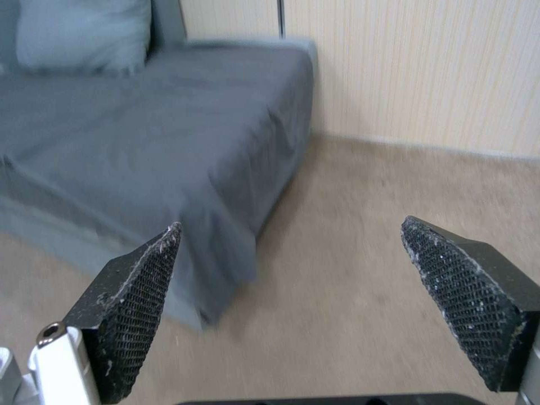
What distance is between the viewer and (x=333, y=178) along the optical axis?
3.011 feet

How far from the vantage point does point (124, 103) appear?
69.9 cm

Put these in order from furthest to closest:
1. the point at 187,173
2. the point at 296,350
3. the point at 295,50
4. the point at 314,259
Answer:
1. the point at 295,50
2. the point at 314,259
3. the point at 296,350
4. the point at 187,173

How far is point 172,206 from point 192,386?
286mm

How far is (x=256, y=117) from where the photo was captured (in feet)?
2.015

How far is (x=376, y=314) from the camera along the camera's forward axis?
0.607m

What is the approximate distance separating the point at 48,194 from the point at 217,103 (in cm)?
36.6

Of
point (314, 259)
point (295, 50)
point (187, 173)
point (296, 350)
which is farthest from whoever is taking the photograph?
point (295, 50)

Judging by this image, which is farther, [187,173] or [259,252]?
[259,252]

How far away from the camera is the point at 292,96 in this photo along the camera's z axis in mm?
755

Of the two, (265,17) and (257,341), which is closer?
(257,341)

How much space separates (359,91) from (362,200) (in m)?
0.333

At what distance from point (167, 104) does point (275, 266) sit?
405mm

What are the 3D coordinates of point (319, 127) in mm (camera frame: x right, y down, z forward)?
(204, -240, 1113)

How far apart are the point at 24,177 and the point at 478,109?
3.953 ft

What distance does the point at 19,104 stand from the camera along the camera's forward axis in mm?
757

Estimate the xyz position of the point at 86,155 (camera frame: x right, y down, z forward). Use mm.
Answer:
(-356, -76, 538)

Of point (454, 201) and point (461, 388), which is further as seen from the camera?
point (454, 201)

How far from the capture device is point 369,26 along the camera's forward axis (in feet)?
2.852

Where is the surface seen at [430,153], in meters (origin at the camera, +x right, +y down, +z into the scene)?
(0.563, -0.140, 0.957)

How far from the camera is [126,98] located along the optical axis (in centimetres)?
72.2

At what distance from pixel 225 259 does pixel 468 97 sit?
0.869 m

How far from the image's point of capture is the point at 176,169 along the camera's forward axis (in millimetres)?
485
